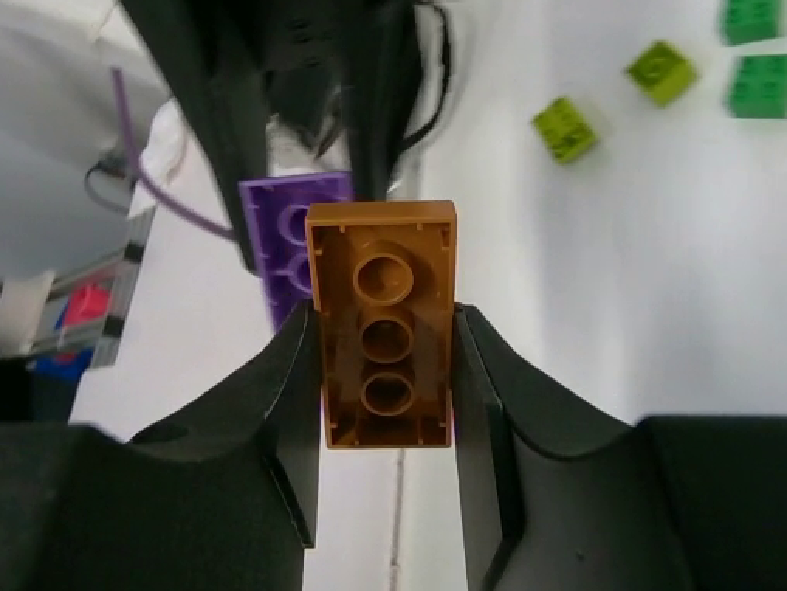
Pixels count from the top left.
Query: Sweeping across the picture rightward, which of the yellow lego at (663, 75) or the orange-brown lego at (381, 256) gets touched first?
Result: the orange-brown lego
Query: From the camera's view, which side of the yellow lego at (663, 75) faces away from the orange-brown lego at (381, 256), left or right, so a sideways reach there won't hit the orange-brown lego at (381, 256)?
Result: right
Query: Pushing the purple lego at (274, 202) leftward: does that bring it nearer the image centre?
Result: no
